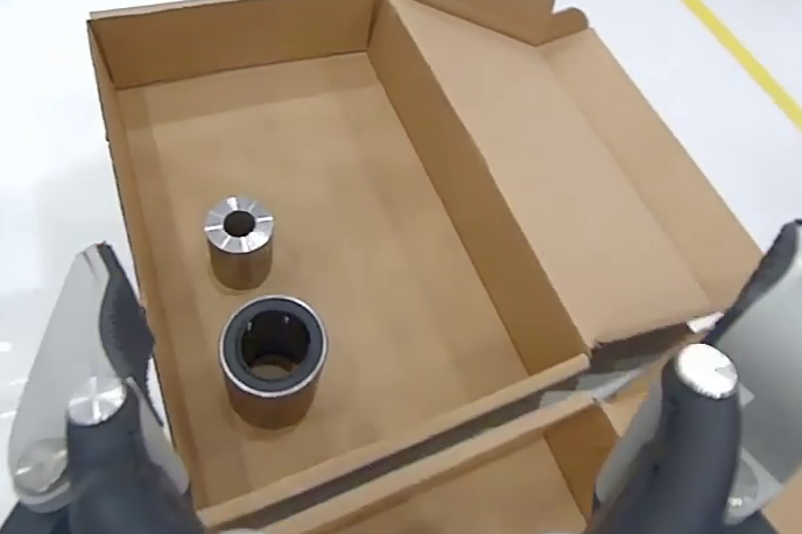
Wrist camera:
The breadth of the small silver metal bushing @ <239, 225> is about 35 mm.
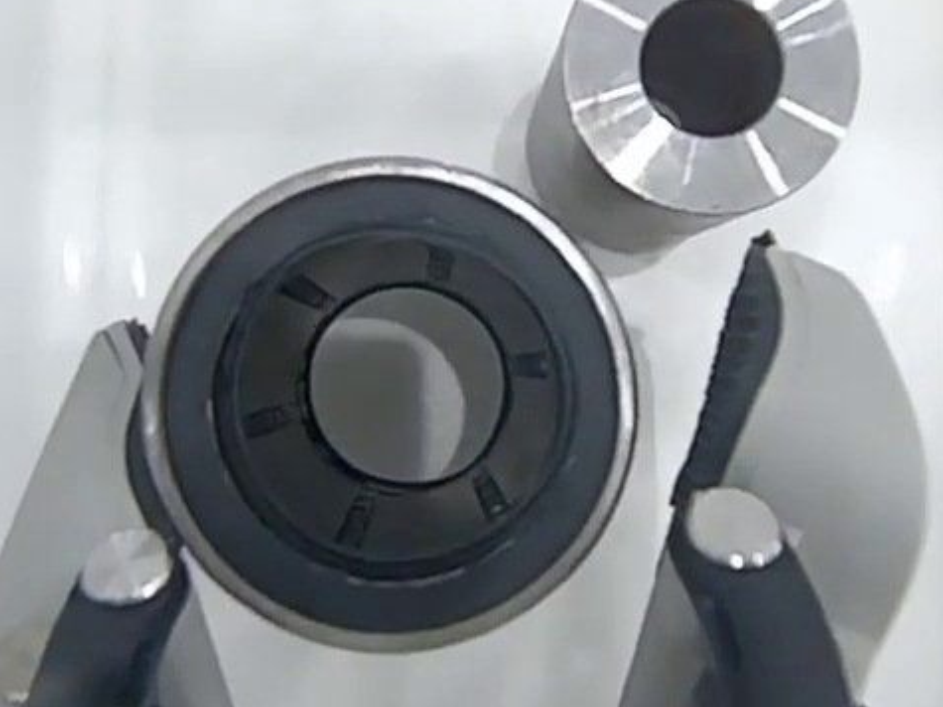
The breadth of the black cylindrical bearing is about 51 mm.
